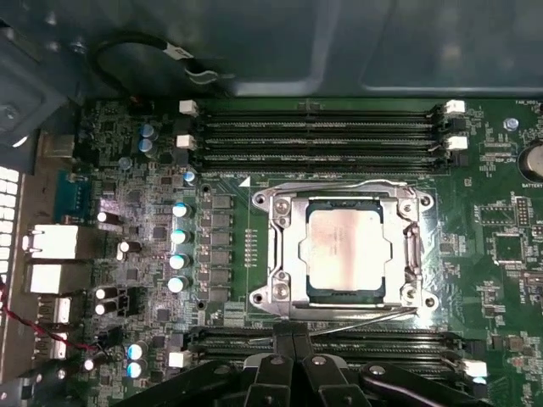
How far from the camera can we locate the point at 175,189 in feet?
0.648

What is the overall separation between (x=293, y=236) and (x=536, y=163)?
0.142 m

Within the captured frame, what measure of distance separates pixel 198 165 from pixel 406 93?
0.421 feet

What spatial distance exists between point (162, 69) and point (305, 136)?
8.6cm

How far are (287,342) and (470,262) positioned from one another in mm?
119

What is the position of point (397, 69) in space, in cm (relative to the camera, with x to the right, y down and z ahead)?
(6.7, -7.2, 17.5)

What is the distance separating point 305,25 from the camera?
0.146 meters

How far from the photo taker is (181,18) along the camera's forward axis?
14.3 cm

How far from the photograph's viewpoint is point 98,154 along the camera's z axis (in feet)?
0.662

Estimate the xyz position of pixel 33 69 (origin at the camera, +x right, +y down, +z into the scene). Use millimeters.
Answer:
(-97, -56, 136)

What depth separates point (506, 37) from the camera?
0.148 m

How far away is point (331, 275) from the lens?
180 mm

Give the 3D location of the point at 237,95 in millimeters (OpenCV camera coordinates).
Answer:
(-19, -68, 204)

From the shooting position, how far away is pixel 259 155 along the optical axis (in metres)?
0.198

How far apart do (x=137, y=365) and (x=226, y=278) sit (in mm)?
66

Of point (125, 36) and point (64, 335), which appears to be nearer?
point (125, 36)

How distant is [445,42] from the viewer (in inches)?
6.00

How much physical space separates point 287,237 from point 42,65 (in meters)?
0.138

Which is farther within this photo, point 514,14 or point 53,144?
point 53,144

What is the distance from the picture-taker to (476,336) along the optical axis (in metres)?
0.180

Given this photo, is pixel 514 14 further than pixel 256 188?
No
